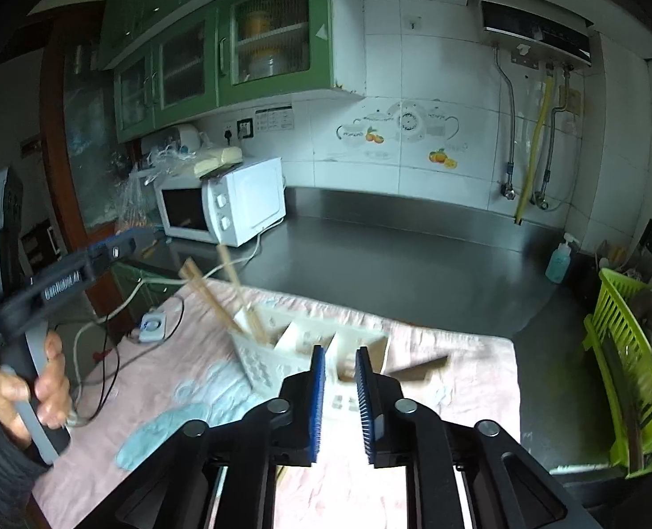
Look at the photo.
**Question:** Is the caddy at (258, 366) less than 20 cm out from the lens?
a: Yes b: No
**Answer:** b

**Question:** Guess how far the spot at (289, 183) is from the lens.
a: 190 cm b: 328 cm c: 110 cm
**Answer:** c

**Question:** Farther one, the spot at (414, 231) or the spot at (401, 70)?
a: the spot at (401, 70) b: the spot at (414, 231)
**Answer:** b

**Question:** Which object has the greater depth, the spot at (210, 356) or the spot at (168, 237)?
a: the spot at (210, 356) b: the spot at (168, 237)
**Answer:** b

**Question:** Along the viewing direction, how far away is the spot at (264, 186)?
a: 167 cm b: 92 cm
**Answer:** b

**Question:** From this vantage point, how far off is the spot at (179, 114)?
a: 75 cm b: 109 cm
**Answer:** a

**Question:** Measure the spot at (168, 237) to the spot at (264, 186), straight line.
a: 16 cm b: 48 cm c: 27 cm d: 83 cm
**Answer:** b

